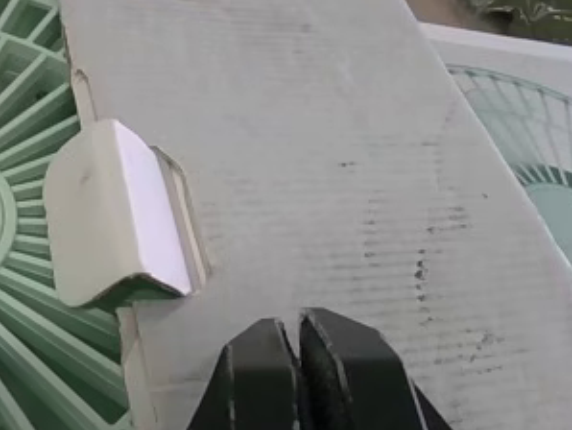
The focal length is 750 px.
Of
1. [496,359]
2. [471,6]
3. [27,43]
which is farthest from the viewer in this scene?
[471,6]

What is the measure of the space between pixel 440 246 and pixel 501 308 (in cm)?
1.5

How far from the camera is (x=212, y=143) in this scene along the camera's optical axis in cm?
13.6

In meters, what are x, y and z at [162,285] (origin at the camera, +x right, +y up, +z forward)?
(-0.018, -0.010, 0.105)

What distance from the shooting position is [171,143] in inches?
5.24

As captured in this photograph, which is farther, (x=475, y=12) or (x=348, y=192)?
(x=475, y=12)

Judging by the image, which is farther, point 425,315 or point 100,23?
point 100,23

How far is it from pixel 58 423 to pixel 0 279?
0.080 ft

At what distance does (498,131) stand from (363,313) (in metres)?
0.083

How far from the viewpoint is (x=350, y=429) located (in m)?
0.068

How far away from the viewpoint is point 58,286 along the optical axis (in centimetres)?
10.8

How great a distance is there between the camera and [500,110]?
188 millimetres

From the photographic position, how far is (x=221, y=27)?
6.38 inches

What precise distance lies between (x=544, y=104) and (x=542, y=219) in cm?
5.1

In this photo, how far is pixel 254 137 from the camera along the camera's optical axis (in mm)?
140

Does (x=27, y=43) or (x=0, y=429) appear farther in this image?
(x=27, y=43)

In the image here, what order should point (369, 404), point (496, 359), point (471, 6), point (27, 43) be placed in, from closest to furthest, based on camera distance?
point (369, 404)
point (496, 359)
point (27, 43)
point (471, 6)

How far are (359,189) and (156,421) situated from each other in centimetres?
6.1

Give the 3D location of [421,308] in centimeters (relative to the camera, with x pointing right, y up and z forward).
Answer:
(2.1, -1.5, 12.1)

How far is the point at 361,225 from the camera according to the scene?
0.430ft

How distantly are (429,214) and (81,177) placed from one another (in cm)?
6.1

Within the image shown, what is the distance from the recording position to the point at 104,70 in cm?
14.2

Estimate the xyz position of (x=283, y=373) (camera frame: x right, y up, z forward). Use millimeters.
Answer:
(0, -16, 76)
